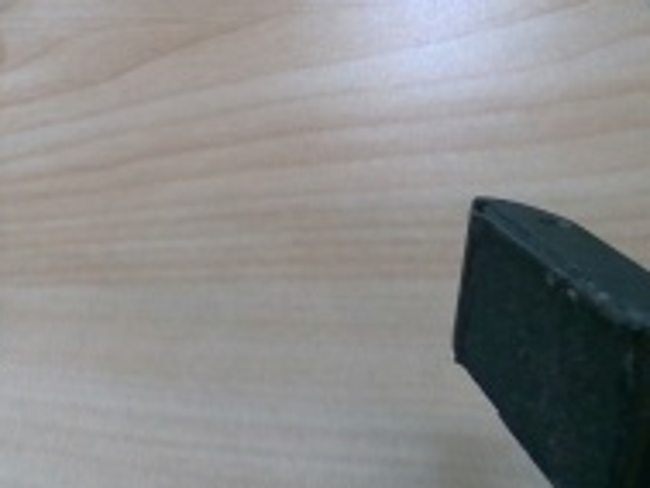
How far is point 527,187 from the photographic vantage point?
16.2cm

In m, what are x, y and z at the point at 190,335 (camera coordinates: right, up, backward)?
(-0.026, -0.018, -0.144)

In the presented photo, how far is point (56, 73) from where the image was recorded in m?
0.19

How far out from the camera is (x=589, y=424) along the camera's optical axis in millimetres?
83

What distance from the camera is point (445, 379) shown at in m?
0.14

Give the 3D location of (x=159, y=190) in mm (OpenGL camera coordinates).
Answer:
(-37, 12, -165)

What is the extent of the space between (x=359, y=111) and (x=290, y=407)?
73 mm

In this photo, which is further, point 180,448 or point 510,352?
point 180,448

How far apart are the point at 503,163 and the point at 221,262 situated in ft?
0.20

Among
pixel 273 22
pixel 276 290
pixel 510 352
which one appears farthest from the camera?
pixel 273 22

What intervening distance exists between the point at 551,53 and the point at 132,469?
0.13 meters

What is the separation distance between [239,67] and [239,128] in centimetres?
2.2

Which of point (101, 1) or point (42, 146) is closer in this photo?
point (42, 146)

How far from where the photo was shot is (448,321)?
0.14 m

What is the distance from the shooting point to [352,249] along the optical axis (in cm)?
15.4

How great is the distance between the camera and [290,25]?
19.5cm

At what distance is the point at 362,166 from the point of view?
0.545 ft

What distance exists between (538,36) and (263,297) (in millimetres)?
93

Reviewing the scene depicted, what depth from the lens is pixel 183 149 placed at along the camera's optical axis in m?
0.17

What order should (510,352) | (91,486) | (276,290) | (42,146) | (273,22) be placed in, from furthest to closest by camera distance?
(273,22)
(42,146)
(276,290)
(91,486)
(510,352)

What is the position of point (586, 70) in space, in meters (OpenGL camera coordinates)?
(0.056, 0.039, -0.179)

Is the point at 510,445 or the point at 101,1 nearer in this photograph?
the point at 510,445

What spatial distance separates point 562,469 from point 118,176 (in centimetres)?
11.6
